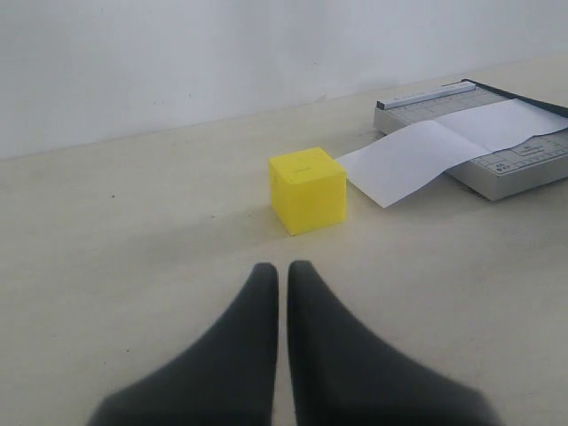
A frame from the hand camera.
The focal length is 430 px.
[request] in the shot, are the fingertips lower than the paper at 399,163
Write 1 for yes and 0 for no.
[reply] 1.
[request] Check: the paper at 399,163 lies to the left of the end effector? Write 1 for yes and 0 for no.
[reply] 0
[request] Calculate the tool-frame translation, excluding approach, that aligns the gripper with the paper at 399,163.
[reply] Shift 14.3 centimeters right and 6.7 centimeters down.
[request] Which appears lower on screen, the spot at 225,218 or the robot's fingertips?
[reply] The robot's fingertips are lower in the 2D image.
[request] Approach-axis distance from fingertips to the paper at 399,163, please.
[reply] Close to 35.8 centimeters.
